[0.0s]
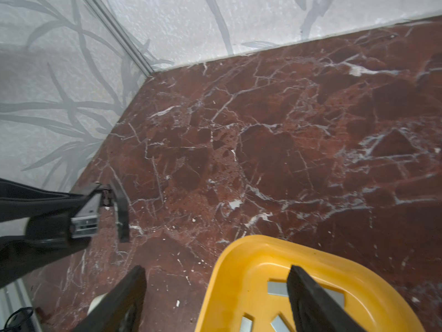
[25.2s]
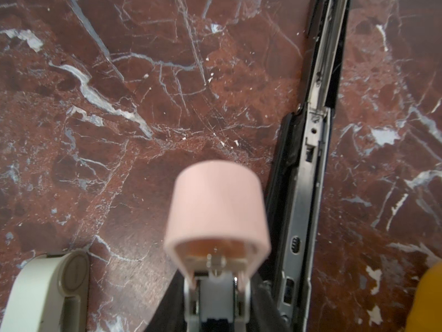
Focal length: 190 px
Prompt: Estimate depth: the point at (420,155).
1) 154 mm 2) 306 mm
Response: 1

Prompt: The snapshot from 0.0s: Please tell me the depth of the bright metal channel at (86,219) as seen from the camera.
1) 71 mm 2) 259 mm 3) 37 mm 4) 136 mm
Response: 4

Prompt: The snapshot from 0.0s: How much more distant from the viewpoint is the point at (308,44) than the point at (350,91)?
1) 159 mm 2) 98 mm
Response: 2

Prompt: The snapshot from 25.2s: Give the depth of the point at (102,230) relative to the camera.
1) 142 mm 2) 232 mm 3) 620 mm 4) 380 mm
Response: 1

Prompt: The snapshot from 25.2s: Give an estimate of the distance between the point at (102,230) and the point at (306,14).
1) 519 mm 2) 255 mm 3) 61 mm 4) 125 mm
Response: 2

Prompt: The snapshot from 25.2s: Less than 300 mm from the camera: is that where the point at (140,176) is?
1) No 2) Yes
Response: 2

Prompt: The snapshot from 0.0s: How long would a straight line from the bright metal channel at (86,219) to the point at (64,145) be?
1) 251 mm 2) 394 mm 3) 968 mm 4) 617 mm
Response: 4

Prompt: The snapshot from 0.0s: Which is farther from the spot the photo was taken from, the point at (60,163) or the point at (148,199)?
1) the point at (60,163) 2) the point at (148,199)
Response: 1

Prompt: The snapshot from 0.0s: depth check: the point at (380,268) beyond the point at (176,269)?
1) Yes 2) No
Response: 2

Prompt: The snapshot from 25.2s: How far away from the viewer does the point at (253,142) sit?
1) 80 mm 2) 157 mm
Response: 2

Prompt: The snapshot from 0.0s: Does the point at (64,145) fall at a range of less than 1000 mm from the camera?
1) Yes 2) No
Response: 1

